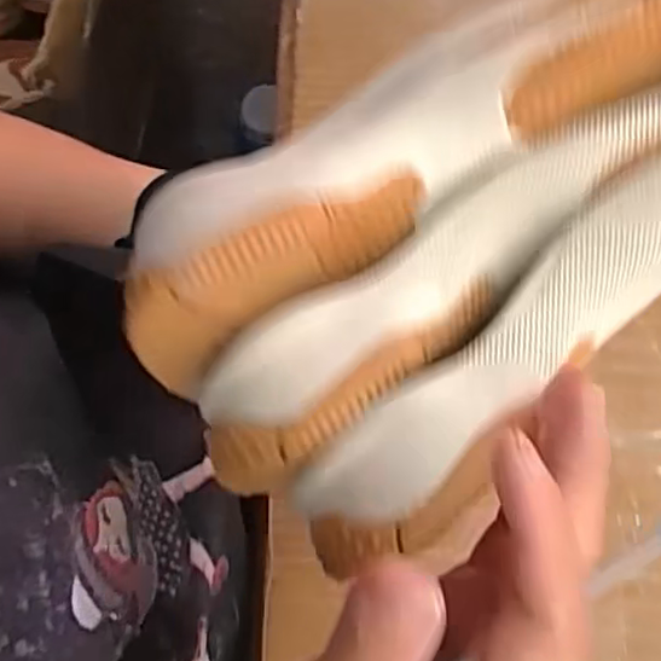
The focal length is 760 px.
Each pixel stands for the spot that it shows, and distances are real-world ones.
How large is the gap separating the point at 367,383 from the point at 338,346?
14 millimetres

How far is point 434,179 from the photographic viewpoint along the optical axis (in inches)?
8.58

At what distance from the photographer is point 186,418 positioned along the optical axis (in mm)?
387

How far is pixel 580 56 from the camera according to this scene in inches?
8.32

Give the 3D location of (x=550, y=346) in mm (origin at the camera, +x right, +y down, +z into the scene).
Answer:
(59, 3, 206)

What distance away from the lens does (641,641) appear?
37.4 cm

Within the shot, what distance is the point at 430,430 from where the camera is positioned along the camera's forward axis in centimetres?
20.4

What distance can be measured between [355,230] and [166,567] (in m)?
0.202

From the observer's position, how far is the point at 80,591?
0.245 m

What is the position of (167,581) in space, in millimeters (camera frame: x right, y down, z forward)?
(-70, 106, 345)

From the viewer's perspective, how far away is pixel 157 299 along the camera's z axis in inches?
8.23

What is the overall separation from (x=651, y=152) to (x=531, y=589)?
0.408 ft

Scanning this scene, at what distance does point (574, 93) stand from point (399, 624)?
147 mm

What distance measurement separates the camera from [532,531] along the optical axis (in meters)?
0.167

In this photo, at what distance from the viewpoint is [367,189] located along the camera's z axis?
21.3cm

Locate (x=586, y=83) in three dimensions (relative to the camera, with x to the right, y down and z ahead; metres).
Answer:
(0.074, -0.071, 0.212)

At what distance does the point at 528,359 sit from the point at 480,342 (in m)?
0.014
